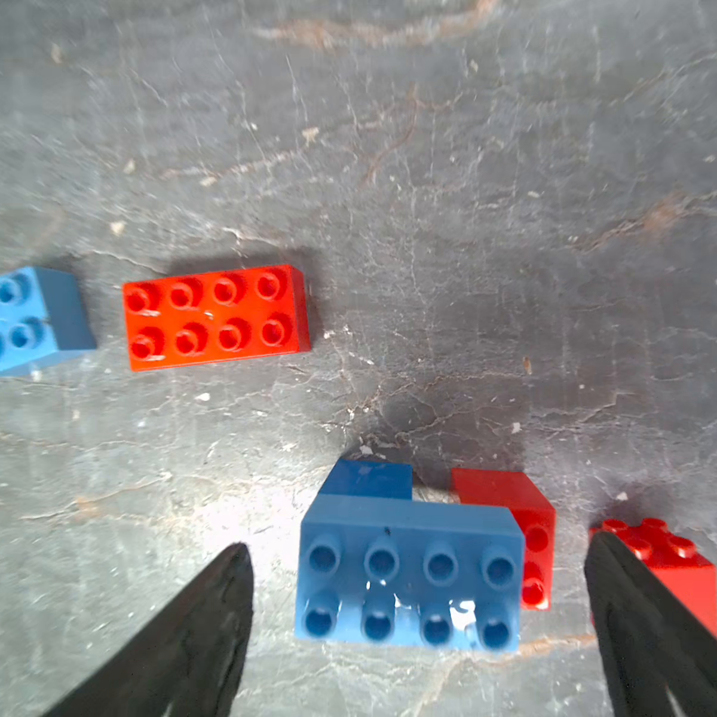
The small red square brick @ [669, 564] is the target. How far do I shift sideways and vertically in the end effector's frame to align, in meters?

Right 0.089 m / down 0.040 m.

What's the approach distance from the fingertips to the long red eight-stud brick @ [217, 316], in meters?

0.078 m.

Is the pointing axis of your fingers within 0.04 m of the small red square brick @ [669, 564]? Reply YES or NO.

NO.

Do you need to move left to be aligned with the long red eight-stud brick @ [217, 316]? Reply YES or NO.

YES.

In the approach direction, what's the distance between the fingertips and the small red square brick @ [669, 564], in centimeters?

3.3 cm.

